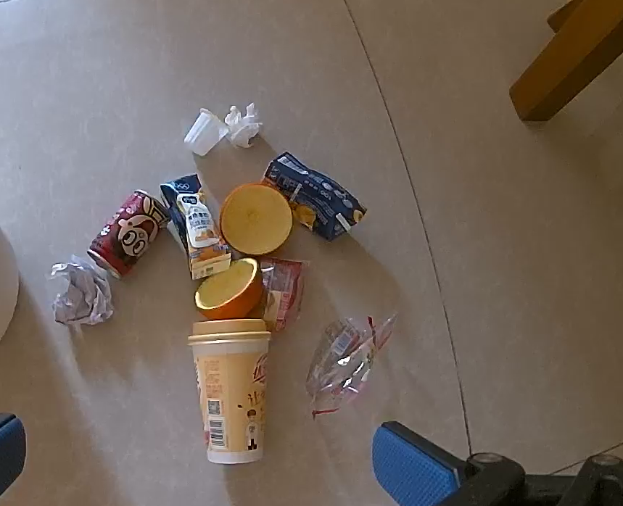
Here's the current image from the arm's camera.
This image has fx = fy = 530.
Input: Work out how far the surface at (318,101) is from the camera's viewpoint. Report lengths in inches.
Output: approximately 26.0 in
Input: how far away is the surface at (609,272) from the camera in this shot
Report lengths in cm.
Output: approximately 68.4 cm
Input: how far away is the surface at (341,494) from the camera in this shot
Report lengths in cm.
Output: approximately 52.3 cm
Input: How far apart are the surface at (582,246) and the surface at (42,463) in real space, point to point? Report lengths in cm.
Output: approximately 72.5 cm
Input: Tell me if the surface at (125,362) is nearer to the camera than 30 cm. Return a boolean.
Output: false
